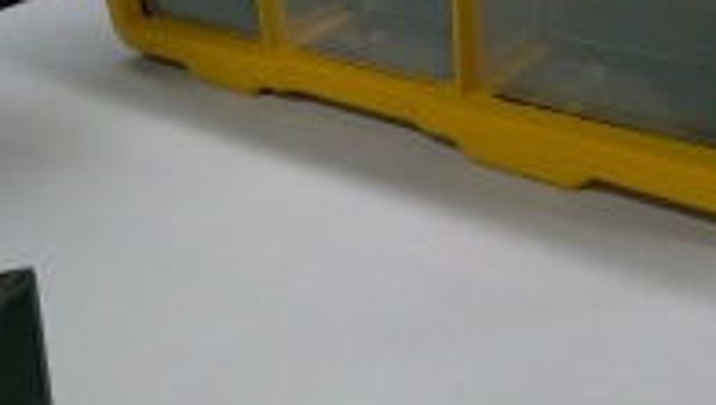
Q: So how far away from us is the point at (458, 206) in this picture?
A. 55mm B. 98mm C. 311mm D. 175mm
A: C
Q: Compare the depth of the organizer at (611, 144) and the point at (93, 162). Which is farther?
A. the point at (93, 162) B. the organizer at (611, 144)
A: A
Q: From the point at (648, 348), how far is the organizer at (611, 144)?
A. 39mm B. 57mm C. 127mm D. 85mm
A: D
Q: What's the range from the camera to the point at (425, 34)?
A. 545mm B. 1355mm C. 859mm D. 346mm
A: D
Q: Now determine: the point at (648, 348) or the point at (191, 78), which is farther from the camera?
A. the point at (191, 78) B. the point at (648, 348)
A: A
Q: What's the range from the camera to the point at (257, 147)?
A. 790mm B. 1661mm C. 179mm D. 376mm
A: D
Q: Find the depth of the point at (608, 125).
A. 595mm B. 299mm C. 150mm
A: B
